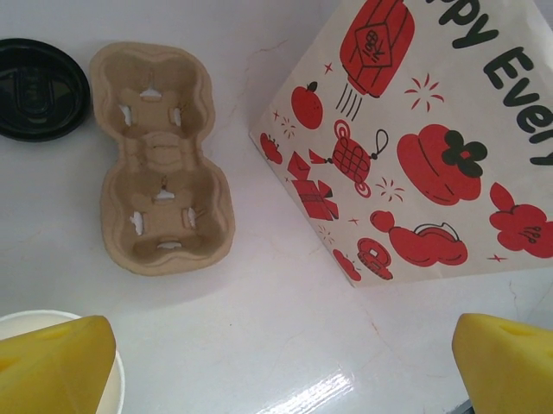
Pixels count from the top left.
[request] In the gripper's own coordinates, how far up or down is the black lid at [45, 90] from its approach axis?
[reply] up 3.6 cm
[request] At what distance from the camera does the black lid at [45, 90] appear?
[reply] approx. 30.2 cm
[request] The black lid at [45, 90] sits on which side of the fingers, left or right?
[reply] left
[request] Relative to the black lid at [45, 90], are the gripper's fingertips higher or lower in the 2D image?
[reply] lower
